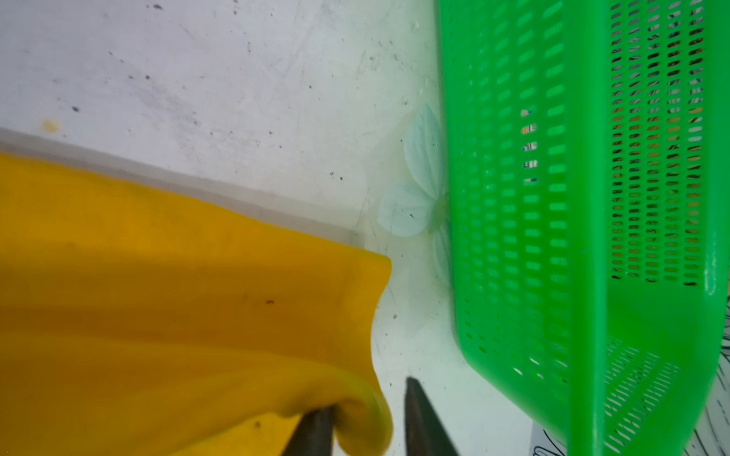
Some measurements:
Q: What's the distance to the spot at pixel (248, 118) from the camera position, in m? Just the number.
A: 0.130
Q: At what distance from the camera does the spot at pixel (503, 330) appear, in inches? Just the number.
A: 5.8
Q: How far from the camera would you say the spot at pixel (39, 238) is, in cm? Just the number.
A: 8.8
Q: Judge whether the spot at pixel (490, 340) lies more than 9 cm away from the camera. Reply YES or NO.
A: YES
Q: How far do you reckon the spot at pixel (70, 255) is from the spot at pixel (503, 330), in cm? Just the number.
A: 18.4
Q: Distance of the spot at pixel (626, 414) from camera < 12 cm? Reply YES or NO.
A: NO
